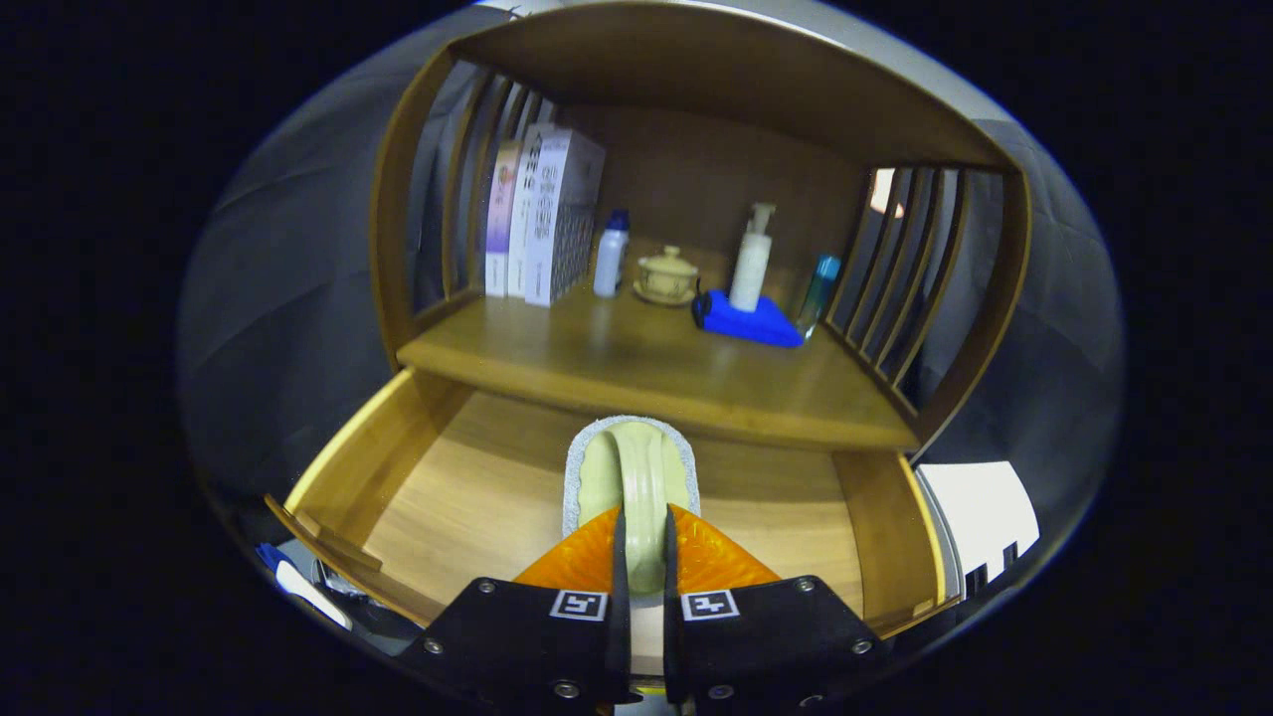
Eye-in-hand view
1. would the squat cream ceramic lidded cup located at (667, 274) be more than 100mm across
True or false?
false
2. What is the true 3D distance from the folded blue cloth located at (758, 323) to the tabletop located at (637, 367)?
192mm
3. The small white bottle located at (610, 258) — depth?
389mm
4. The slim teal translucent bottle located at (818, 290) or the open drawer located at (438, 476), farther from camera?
the slim teal translucent bottle
